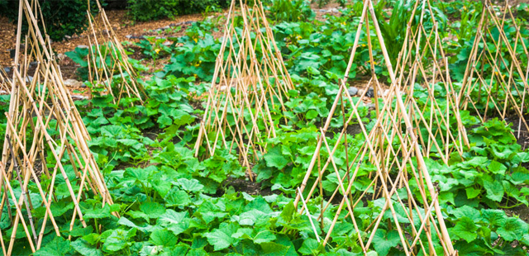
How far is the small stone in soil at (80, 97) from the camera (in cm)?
391.6
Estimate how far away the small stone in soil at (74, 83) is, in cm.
448.4
